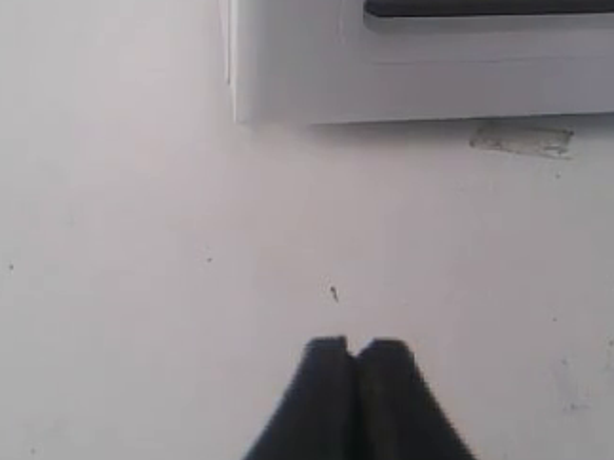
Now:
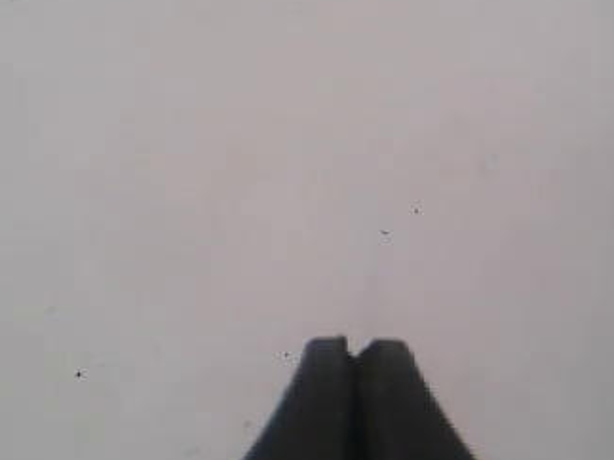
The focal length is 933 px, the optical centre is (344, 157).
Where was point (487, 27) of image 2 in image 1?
[73, 67]
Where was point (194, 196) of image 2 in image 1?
out of view
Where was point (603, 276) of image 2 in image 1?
[171, 310]
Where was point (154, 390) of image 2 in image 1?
out of view
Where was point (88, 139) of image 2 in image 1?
out of view
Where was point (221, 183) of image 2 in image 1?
out of view
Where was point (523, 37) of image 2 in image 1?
[106, 76]
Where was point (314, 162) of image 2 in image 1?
out of view
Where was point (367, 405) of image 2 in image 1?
on the gripper
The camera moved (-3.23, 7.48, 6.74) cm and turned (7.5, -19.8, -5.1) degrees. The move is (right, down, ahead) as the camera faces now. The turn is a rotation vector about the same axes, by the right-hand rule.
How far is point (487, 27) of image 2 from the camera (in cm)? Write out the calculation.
Same point in image 1: (73, 67)
Lens distortion: small
Corrected for the turn = (73, 67) rotated by (-7.5, 19.8, 5.1) degrees = (407, 183)
Shift in y = 183 - 27 = 156 px
Pixels from centre = 183 - 157 = 26 px
Depth = (focal length * move down - pixels from centre * move ahead) / shift = (933 * 7.48 - 26 * 6.74) / 156 = (6978.84 - 175.24) / 156 = 6803.6 / 156 = 43.6 cm
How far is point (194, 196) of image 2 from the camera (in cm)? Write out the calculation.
Same point in image 1: out of view, so can't triangulate
Depth ~ 36.3 cm
